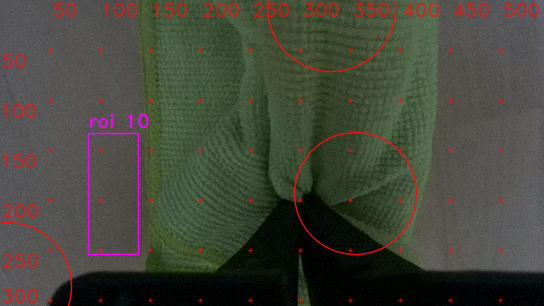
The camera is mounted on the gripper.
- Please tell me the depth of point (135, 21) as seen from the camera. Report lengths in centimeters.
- 10.3 centimetres
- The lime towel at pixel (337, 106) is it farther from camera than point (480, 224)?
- no
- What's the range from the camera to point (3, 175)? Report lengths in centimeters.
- 10.7 centimetres
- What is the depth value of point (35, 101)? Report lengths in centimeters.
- 10.4 centimetres
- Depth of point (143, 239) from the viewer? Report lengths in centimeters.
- 11.4 centimetres
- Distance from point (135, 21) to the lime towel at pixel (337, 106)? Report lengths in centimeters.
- 7.3 centimetres
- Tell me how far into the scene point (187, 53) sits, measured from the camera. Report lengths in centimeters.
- 10.7 centimetres
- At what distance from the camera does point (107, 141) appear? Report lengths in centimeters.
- 10.9 centimetres
